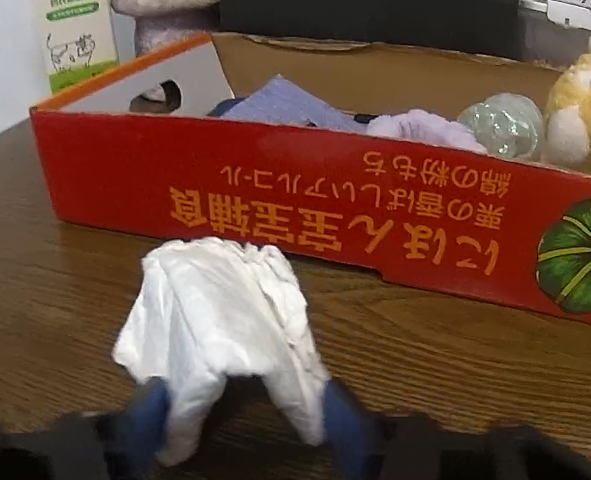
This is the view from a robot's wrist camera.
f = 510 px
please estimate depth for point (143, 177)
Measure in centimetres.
23.9 cm
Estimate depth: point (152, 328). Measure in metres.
0.144 m
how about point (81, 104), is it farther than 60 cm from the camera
no
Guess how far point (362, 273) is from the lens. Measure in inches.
9.2 in
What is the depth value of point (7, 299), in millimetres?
217 mm
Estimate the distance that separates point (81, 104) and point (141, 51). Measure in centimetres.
22.5 cm
